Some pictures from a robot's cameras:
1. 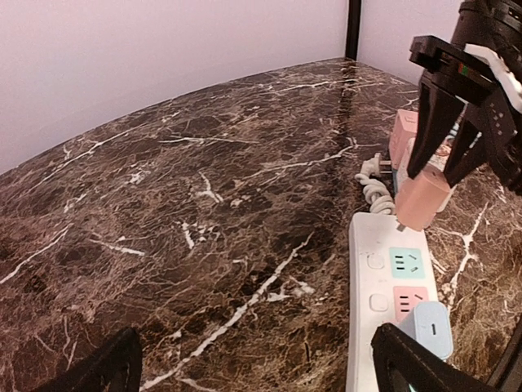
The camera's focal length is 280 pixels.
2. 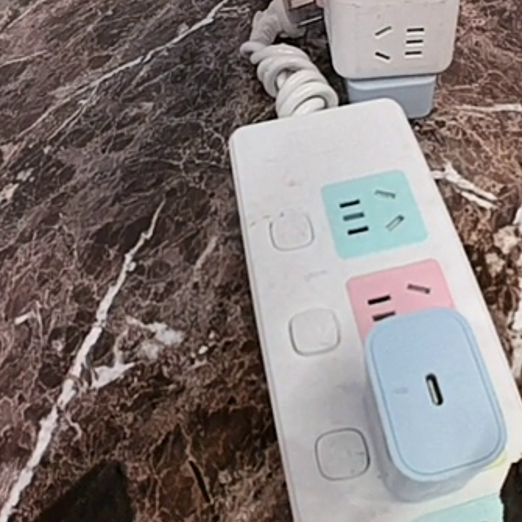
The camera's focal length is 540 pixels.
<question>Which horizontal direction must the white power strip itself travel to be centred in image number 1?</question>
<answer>left</answer>
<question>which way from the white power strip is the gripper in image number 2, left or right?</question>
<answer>left</answer>
